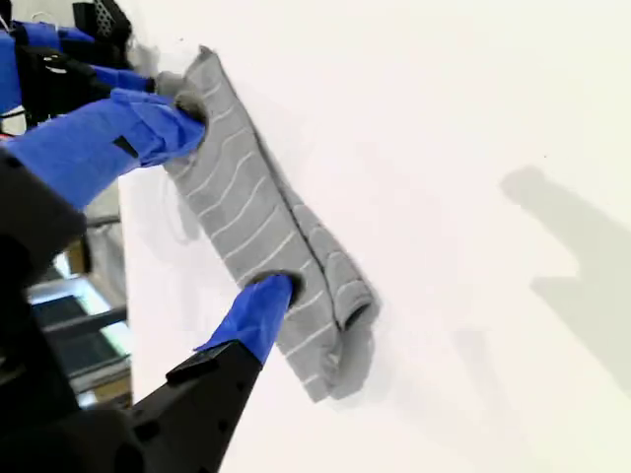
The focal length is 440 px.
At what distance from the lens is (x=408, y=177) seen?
0.699 feet

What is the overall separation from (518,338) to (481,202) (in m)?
0.061

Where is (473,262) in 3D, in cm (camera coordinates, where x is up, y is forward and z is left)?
(-1.2, 20.0, -6.9)

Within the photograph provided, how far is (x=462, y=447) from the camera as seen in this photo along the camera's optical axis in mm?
227

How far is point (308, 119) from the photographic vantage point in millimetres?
250

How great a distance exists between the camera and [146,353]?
538 millimetres

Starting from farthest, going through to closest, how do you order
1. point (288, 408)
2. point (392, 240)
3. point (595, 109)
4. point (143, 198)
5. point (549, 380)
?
point (143, 198) > point (288, 408) > point (392, 240) > point (549, 380) > point (595, 109)

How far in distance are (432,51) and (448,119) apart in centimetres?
3.0

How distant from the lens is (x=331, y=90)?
234 mm

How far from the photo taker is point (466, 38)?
181mm

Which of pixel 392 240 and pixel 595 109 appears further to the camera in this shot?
pixel 392 240

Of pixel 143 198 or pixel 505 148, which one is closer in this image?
pixel 505 148

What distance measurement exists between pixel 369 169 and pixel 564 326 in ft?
0.368

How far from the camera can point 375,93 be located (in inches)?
8.49

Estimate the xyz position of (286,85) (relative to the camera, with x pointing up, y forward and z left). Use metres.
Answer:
(0.087, 0.257, 0.019)

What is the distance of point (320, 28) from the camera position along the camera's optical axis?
0.759 feet

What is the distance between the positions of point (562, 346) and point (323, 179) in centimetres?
14.2

